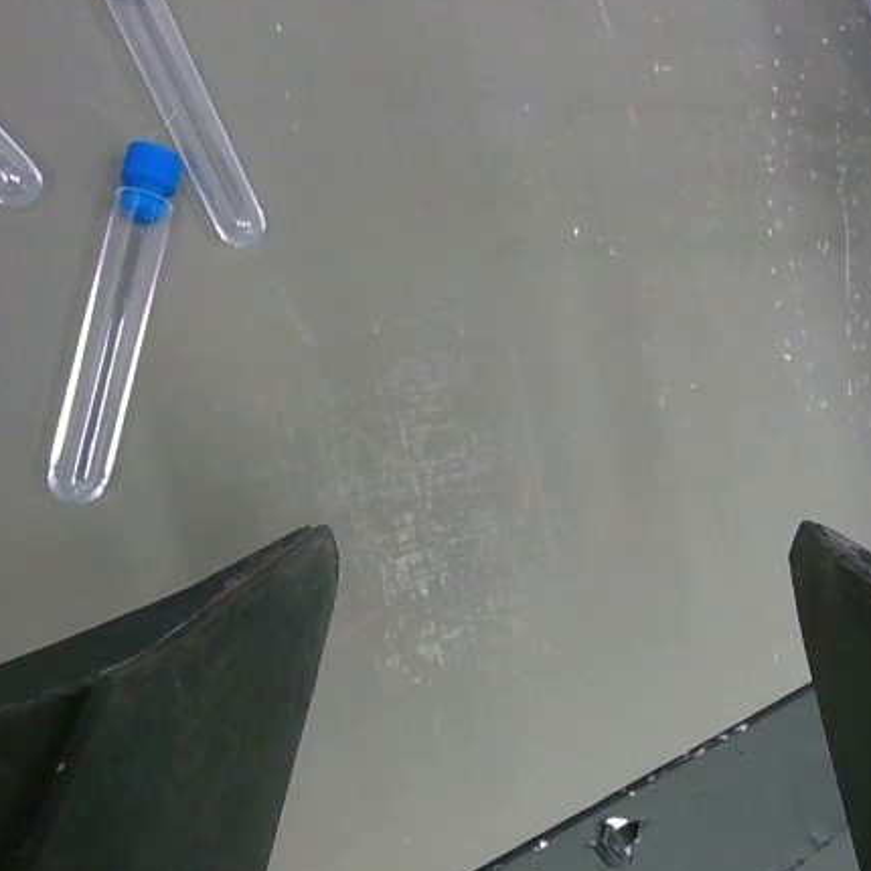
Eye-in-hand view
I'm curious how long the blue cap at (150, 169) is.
Roughly 0.8 inches
